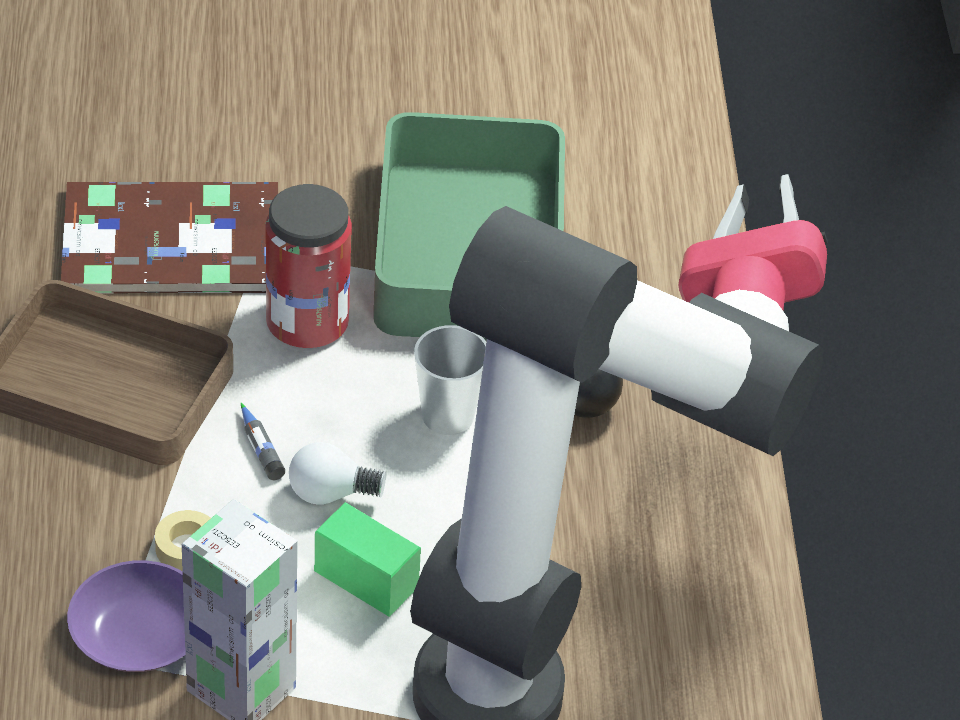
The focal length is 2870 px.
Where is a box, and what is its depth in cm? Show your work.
Pixel: (240, 613)
Edges: (184, 609), (296, 609)
Apparent span = 296 - 184 = 112 px
True span ~ 9.3 cm
Depth = focal length * true span / apparent span = 2870 * 9.3 / 112 = 238.3 cm
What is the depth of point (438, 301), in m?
2.737
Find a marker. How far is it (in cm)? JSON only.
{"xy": [262, 445], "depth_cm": 264.5}
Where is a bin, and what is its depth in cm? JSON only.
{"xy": [451, 202], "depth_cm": 290.1}
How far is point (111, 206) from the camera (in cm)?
285.6
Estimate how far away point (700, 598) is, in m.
2.570
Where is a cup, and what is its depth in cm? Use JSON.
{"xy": [449, 377], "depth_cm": 270.3}
